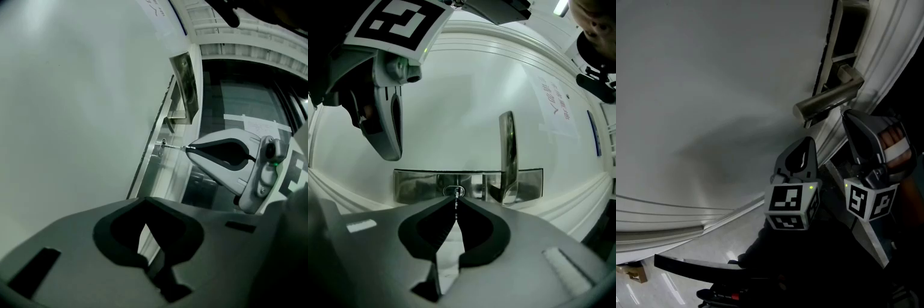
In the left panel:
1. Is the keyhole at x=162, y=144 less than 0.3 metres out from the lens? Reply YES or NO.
YES
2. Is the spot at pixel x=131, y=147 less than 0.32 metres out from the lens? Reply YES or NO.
YES
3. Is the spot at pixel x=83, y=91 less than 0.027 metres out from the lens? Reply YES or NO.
NO
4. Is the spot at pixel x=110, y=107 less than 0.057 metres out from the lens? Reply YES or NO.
NO
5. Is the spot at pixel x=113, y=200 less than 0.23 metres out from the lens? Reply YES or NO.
YES
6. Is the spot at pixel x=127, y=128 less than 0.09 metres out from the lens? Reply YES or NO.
NO
